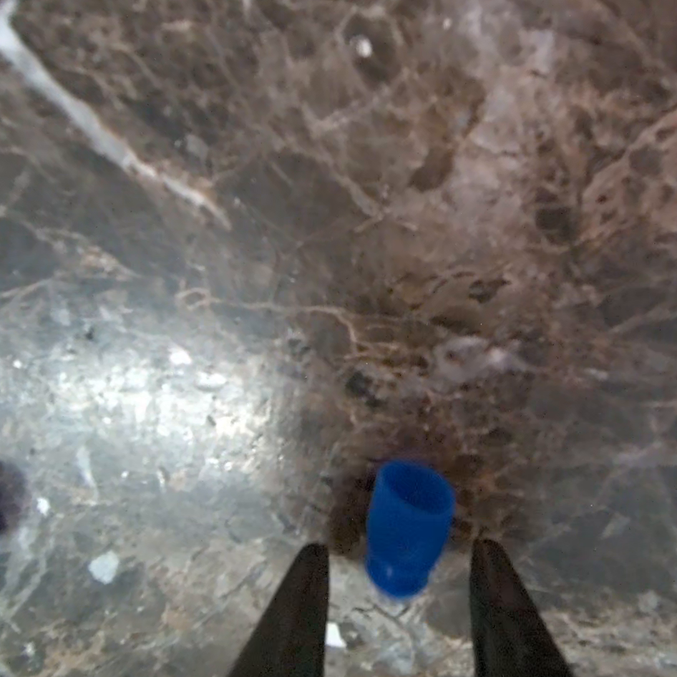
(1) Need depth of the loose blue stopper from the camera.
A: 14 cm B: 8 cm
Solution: B
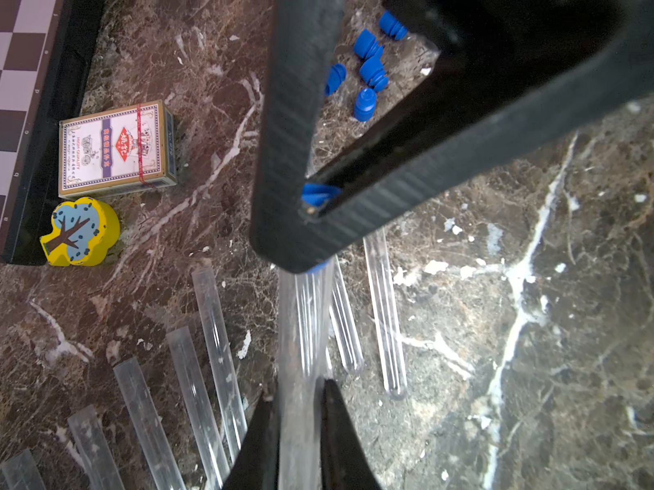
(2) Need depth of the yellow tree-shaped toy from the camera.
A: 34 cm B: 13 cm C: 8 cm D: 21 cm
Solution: D
